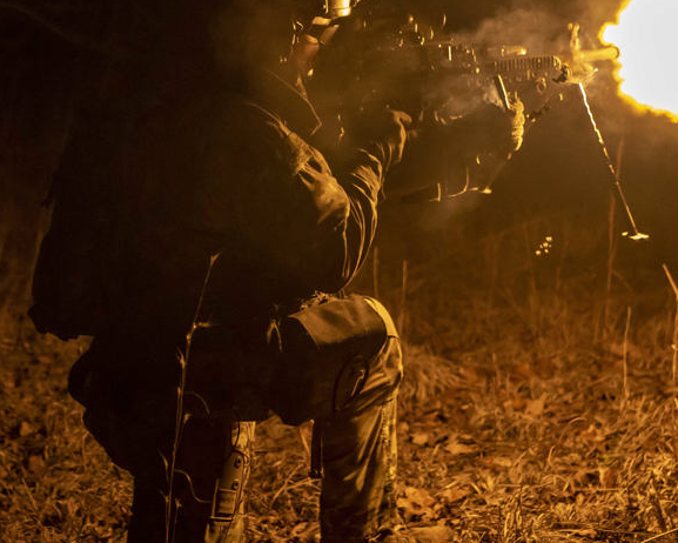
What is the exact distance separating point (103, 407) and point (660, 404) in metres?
3.07

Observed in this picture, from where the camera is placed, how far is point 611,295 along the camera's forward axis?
6395 millimetres

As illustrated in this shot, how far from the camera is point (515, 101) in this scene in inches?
145

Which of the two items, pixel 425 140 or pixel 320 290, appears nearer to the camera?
pixel 320 290

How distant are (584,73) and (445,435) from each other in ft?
6.84

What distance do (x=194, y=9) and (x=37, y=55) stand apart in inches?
396

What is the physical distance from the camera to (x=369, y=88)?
11.2 feet

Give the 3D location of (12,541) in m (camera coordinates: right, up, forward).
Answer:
(-1.38, -1.14, 3.73)

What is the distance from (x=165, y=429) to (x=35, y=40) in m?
10.4

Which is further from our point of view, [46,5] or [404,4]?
[46,5]

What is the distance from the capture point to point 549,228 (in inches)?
309

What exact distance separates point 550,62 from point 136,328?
6.62 ft

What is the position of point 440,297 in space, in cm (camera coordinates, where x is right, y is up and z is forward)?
(77, -20, 672)

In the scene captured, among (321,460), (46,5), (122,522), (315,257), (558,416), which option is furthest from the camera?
(46,5)

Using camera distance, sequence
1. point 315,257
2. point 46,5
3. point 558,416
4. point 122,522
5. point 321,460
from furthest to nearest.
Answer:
point 46,5 → point 558,416 → point 122,522 → point 321,460 → point 315,257

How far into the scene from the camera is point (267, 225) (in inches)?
104

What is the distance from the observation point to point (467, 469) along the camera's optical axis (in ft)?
14.3

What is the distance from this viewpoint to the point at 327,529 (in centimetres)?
346

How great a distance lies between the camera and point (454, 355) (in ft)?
18.9

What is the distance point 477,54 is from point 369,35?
486 millimetres

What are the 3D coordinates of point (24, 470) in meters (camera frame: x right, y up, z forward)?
(-1.60, -1.01, 4.50)

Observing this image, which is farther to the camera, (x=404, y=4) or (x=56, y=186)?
(x=404, y=4)

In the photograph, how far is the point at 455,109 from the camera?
355 centimetres
